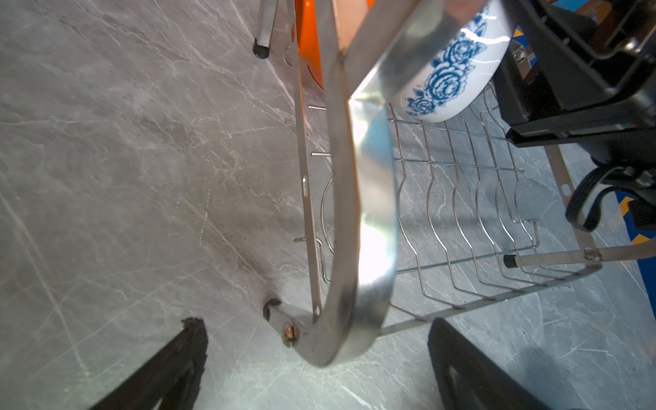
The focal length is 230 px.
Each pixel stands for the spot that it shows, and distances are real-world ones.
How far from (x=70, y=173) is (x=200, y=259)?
0.097 meters

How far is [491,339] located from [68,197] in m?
0.401

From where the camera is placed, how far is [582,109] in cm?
12.7

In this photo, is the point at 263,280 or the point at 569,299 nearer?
the point at 263,280

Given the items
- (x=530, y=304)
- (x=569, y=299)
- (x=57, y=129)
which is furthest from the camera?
(x=569, y=299)

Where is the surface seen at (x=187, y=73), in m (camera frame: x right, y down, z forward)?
(-0.114, -0.102, 0.197)

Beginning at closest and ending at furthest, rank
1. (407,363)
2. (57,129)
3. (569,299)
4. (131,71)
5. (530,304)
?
(57,129)
(131,71)
(407,363)
(530,304)
(569,299)

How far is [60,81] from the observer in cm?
16.1

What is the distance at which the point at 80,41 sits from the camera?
0.172 meters

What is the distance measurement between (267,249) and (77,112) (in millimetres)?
160

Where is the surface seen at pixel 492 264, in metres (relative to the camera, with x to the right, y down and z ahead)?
(0.218, 0.075, 0.290)

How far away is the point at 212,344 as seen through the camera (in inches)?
6.23

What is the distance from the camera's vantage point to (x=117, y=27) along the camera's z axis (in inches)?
7.26

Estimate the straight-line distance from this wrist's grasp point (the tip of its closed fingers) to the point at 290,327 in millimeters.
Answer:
14

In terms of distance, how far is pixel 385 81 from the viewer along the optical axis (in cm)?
5.1

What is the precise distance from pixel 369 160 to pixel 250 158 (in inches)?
6.54

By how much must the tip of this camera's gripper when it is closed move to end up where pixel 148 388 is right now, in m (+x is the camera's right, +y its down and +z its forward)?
(-0.045, -0.004, -0.033)

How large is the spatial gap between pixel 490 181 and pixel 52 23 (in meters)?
0.482

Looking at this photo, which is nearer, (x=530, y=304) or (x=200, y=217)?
(x=200, y=217)

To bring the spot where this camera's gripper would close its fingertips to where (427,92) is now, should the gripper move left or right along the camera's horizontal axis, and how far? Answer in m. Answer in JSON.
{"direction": "right", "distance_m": 0.076}

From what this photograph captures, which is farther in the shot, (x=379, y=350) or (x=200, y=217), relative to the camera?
(x=379, y=350)

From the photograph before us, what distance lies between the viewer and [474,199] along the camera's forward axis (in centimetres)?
30.8

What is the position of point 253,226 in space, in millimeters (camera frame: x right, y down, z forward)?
(-54, 19, 188)

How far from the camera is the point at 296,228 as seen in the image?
0.661 ft

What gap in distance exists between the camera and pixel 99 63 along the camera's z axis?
0.173 meters

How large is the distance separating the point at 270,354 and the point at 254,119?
0.183 m

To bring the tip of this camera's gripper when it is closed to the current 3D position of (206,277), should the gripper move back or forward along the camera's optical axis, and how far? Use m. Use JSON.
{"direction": "forward", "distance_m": 0.072}
